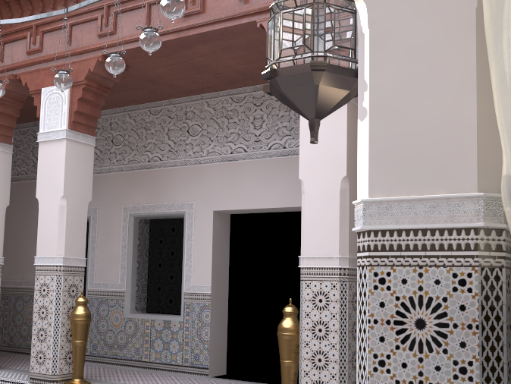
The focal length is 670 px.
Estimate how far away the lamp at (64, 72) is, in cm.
284.6
